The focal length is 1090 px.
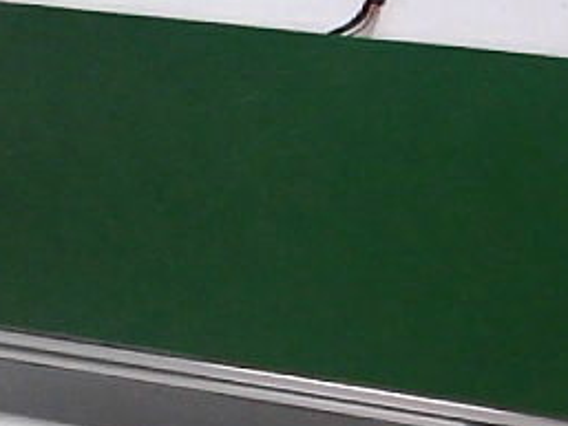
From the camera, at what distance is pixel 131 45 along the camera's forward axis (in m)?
0.452

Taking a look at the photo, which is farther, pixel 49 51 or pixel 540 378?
pixel 49 51

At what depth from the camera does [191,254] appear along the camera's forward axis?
0.382m

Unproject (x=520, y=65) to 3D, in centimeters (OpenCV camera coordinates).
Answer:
(8.8, -5.6, 40.2)

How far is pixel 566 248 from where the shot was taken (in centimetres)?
35.0

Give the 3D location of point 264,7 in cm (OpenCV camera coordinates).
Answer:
(-0.9, -10.3, 55.5)

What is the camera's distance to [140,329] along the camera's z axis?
1.208 ft

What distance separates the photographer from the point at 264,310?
0.362 metres

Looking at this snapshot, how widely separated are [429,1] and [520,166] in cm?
18.4

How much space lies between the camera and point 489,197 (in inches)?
14.54

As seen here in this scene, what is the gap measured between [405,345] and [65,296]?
0.119 meters

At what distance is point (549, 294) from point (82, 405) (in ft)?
0.581

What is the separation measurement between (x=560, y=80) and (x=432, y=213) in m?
0.074

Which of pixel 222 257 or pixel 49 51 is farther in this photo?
pixel 49 51

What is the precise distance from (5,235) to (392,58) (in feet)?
0.506

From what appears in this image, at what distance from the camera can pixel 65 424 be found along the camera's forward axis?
0.434 m

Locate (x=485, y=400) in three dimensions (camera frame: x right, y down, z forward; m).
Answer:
(0.061, 0.057, 0.325)

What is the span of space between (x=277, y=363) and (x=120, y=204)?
3.64 inches

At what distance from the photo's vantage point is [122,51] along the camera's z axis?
0.451m

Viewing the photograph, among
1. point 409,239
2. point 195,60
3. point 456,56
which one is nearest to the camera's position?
point 409,239

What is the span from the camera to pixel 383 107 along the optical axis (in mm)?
404

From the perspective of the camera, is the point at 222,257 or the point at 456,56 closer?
the point at 222,257

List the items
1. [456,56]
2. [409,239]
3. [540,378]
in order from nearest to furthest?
[540,378] → [409,239] → [456,56]
